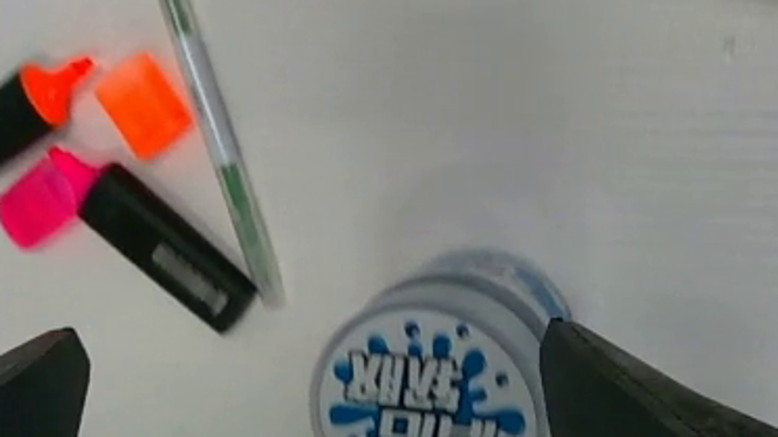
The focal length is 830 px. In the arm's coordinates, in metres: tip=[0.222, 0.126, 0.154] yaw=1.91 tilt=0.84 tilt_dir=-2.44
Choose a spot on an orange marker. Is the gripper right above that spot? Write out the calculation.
Orange marker: pixel (32, 105)
Going straight down, the gripper lands at: (436, 274)
Gap right in the picture ≈ -0.165 m
Gap up in the picture ≈ 0.053 m
Picture right, in the arm's axes = (cos(yaw), sin(yaw)) = (cos(1.91), sin(1.91)) = (-0.333, 0.943)
Picture up, in the arm's axes = (-sin(yaw), cos(yaw)) = (-0.943, -0.333)
Move = gap right × picture right + gap up × picture up = -0.165 × (-0.333, 0.943) + 0.053 × (-0.943, -0.333) = (0.005, -0.173) m
Goal = tip + move = (0.222, 0.126) + (0.005, -0.173) = (0.227, -0.047) m
Distance to move = √(0.005² + (-0.173)²) = 0.173 m
Lined up (within 0.02 m)? 0.173 ≥ 0.02, so no
